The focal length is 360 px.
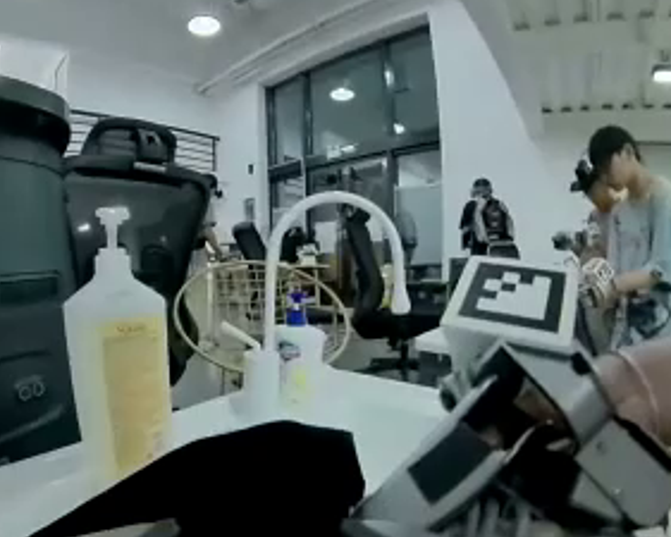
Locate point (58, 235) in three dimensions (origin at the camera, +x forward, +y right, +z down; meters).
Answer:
(0.532, -0.481, -0.080)

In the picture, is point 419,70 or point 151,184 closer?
point 151,184

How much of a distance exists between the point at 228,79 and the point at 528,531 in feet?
25.589

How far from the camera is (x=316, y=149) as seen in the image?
21.058 feet

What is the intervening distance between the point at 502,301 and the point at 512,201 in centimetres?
467.0

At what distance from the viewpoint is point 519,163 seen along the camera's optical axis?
4272mm

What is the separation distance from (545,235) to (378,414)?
4286mm

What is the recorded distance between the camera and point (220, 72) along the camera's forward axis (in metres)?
6.465

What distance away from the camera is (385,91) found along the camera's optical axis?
565.5 centimetres

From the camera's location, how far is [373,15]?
17.226 ft

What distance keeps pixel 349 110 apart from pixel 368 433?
20.406 ft

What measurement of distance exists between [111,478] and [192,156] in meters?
7.287

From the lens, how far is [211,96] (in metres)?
6.954

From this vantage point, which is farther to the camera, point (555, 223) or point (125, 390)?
point (555, 223)

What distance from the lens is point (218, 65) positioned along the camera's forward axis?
654.8cm

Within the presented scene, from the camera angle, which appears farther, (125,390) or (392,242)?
(392,242)

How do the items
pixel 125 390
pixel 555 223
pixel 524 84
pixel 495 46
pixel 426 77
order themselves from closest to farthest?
pixel 125 390
pixel 495 46
pixel 524 84
pixel 555 223
pixel 426 77

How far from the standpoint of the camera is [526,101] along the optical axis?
366.4 centimetres

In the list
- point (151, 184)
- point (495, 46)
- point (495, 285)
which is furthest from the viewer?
point (495, 46)

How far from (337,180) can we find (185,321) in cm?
531.0

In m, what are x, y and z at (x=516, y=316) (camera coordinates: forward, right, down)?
(0.178, 0.092, 0.021)

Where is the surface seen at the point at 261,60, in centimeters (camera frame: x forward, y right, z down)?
(625.4, -120.6, -381.5)

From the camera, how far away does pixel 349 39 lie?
553.0 cm
